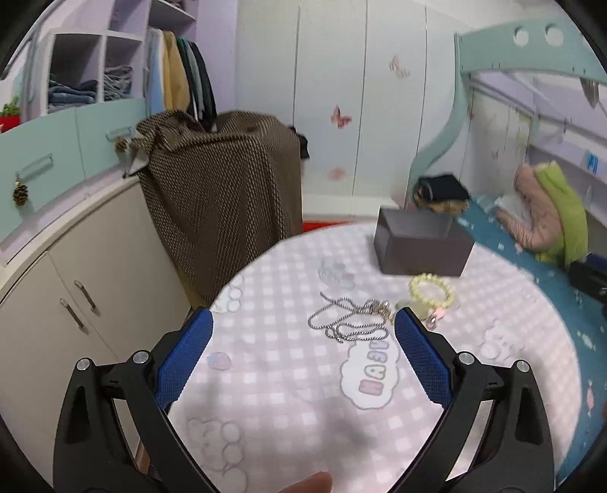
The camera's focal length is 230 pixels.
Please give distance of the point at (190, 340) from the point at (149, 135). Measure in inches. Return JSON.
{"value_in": 32.6}
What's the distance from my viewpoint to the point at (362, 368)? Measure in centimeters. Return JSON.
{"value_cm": 20.3}
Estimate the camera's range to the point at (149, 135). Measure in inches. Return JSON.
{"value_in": 24.0}
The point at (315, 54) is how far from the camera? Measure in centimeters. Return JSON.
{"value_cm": 100.7}
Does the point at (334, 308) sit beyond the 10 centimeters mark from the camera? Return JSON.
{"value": true}
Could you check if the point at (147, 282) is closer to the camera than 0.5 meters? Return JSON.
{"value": false}
